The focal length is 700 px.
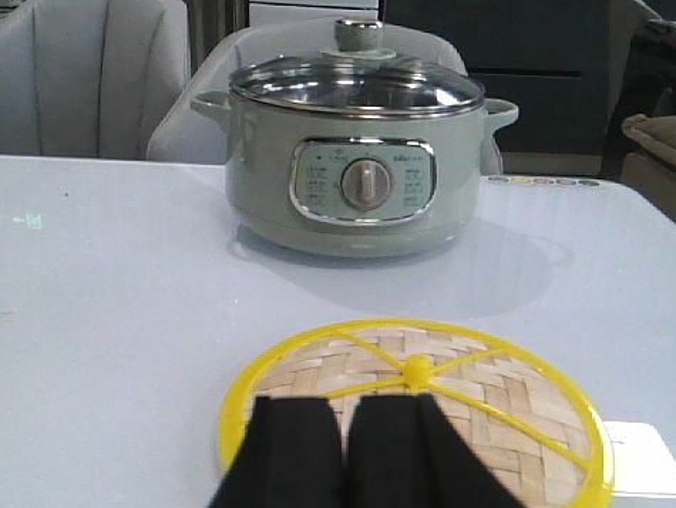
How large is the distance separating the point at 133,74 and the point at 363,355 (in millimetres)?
1215

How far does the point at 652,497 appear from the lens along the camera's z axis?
0.375 meters

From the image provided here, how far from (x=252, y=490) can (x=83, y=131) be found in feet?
5.185

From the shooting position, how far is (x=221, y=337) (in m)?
0.502

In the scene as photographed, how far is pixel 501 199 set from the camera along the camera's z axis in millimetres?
810

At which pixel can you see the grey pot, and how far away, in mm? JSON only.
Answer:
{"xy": [355, 168], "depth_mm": 559}

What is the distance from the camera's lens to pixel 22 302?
0.537 meters

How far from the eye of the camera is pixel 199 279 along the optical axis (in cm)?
58.6

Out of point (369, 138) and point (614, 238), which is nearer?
point (369, 138)

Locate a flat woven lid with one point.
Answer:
(456, 419)

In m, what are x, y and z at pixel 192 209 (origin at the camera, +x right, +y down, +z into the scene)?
(-0.152, -0.046, 0.736)

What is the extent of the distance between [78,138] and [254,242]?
1.037 meters

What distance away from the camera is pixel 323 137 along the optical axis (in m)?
0.560

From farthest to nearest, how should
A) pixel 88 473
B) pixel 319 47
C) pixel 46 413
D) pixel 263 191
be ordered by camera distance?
pixel 319 47 > pixel 263 191 > pixel 46 413 > pixel 88 473

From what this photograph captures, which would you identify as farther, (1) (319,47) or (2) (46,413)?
(1) (319,47)

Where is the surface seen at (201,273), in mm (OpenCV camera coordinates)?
(-117, 17, 598)

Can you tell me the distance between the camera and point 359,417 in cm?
10.9

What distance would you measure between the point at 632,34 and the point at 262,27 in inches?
65.06

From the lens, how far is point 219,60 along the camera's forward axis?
3.303 ft
